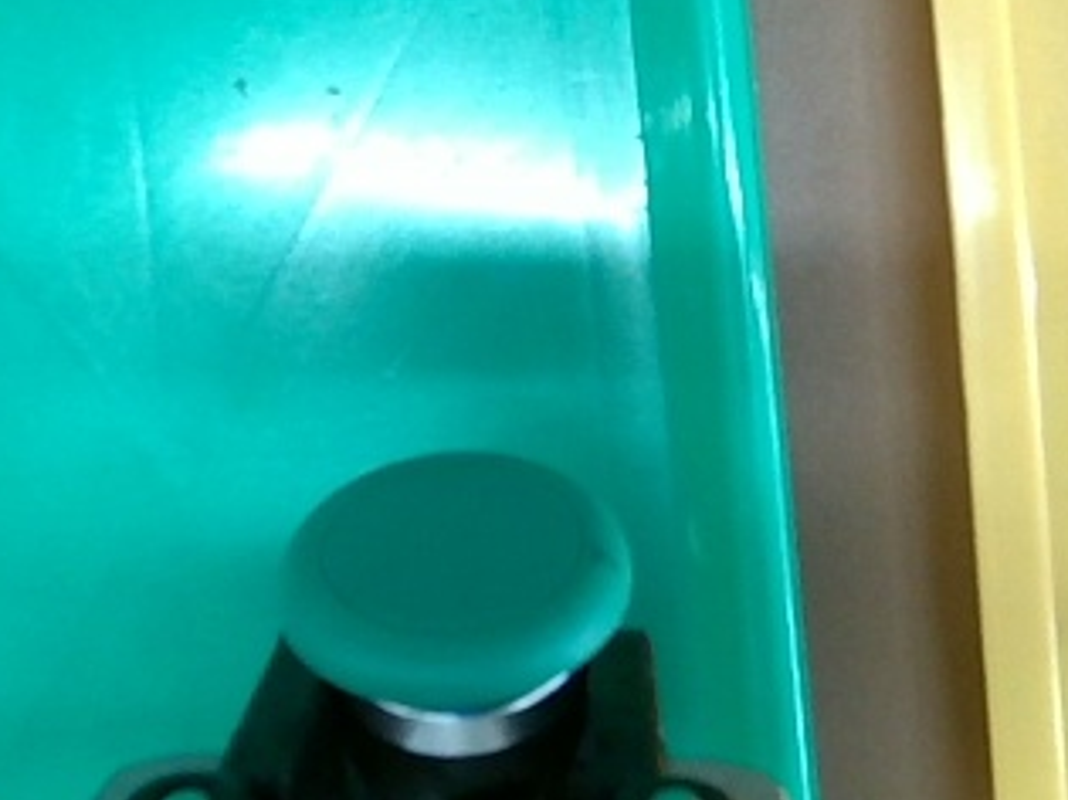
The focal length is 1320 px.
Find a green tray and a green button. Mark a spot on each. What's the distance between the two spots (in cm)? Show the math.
Green tray: pixel (86, 93), depth: about 27.6 cm
Green button: pixel (462, 577), depth: about 14.2 cm
Gap in the image plane: about 11.2 cm
Depth gap = 27.6 - 14.2 = 13.4 cm
Total distance = sqrt(gap in the image plane^2 + depth gap^2) = sqrt(11.2^2 + 13.4^2) = 17.5 cm
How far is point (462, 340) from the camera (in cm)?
27.7
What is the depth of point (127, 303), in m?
0.276
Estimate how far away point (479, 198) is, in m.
0.277
